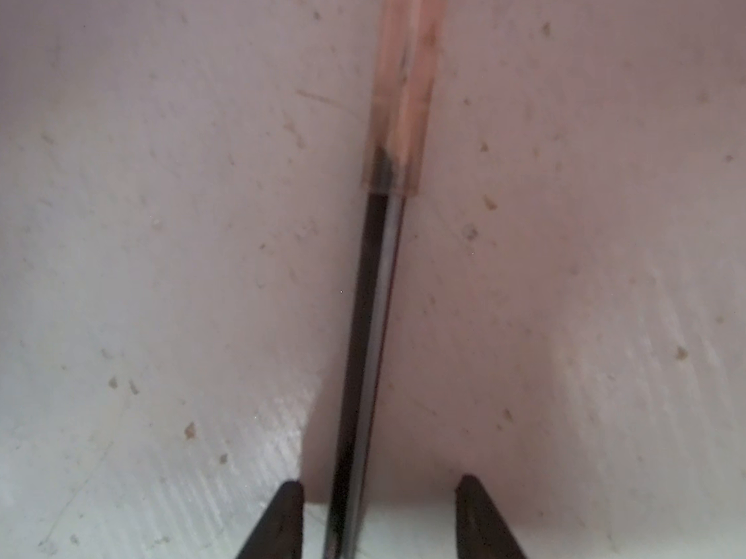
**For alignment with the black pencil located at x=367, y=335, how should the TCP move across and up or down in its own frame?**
Aligning the claw with the black pencil located at x=367, y=335 in the tool frame takes 0.004 m left and 0.032 m up.

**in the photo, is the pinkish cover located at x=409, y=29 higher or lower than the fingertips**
In the photo, the pinkish cover located at x=409, y=29 appears higher than the fingertips.

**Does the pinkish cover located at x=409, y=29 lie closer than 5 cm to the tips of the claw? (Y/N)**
N

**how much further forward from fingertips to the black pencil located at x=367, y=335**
About 0.012 m along the axis.

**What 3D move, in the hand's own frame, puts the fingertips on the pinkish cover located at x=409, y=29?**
The gripper should go 0.004 m right, 0.086 m up and 0.025 m forward.

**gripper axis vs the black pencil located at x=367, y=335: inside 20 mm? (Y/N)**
N

